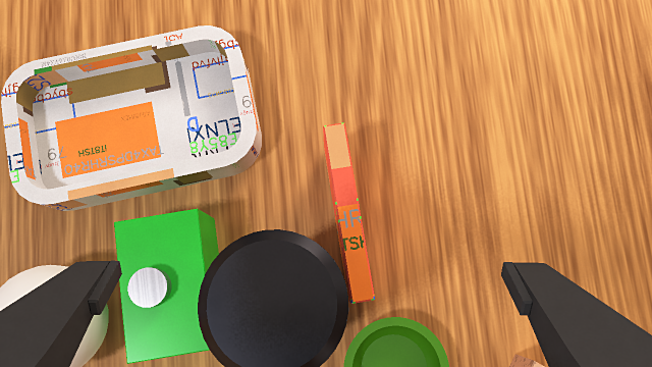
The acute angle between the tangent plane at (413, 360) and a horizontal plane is 0 deg.
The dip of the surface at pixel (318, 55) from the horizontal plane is 0 deg.
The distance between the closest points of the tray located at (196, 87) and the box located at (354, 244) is 0.038 metres.
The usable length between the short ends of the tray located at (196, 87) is 0.123 metres.
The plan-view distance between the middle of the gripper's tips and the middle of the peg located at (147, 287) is 0.086 metres.
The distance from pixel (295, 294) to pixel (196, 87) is 0.188 metres.
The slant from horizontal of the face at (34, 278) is 49 deg.
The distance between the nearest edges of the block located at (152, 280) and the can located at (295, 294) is 0.014 metres.
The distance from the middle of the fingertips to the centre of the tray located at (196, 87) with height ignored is 0.145 metres.
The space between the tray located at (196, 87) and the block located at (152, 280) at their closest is 0.021 metres.
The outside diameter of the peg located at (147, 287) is 0.019 metres.
